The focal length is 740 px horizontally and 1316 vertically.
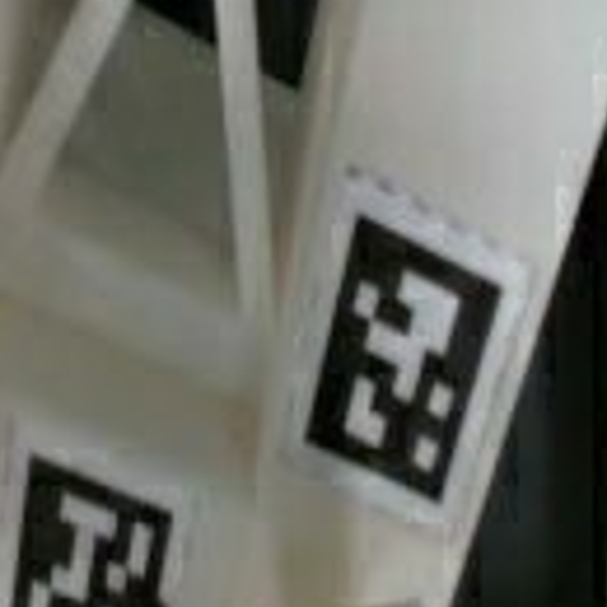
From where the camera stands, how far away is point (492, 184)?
0.089 meters

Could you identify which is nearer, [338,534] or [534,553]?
[338,534]

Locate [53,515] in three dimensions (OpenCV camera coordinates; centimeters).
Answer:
(-3.4, 1.6, 9.8)

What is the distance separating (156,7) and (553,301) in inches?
4.61

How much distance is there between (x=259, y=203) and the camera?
97mm

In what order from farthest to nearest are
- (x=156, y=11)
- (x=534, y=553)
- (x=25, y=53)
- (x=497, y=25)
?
(x=534, y=553), (x=156, y=11), (x=25, y=53), (x=497, y=25)

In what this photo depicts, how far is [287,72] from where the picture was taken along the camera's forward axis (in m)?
0.187

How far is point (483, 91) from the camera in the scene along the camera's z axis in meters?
0.086

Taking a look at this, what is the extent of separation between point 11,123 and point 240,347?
0.036m

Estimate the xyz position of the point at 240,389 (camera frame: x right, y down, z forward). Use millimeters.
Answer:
(-9, 7, 104)

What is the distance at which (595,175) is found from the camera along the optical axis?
0.655 ft

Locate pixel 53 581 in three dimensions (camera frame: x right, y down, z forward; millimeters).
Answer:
(-35, 22, 101)

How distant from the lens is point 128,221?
0.332ft

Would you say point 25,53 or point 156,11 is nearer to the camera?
point 25,53

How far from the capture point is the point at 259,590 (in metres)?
0.103

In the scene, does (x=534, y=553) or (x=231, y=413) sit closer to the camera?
(x=231, y=413)

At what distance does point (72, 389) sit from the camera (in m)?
0.097

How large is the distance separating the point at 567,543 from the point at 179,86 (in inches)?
5.89

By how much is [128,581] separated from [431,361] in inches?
1.77

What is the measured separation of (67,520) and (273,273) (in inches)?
1.33

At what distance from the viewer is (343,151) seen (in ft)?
0.284

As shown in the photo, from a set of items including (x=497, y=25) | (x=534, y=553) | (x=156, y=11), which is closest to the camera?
(x=497, y=25)
